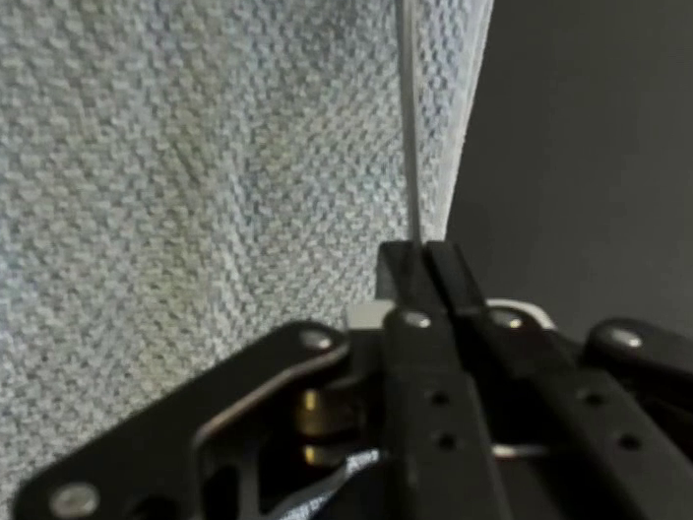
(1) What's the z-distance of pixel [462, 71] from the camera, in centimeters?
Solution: It's roughly 20.1cm from the lens.
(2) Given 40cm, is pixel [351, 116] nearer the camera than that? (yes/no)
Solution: yes
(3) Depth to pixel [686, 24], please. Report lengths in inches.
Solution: It's roughly 10.8in from the lens.
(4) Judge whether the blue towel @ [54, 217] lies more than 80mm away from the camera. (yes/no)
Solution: yes
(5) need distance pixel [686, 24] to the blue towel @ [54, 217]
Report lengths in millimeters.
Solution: Roughly 240mm in a straight line.
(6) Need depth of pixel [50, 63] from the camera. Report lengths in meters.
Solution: The camera is 0.135m from pixel [50, 63].
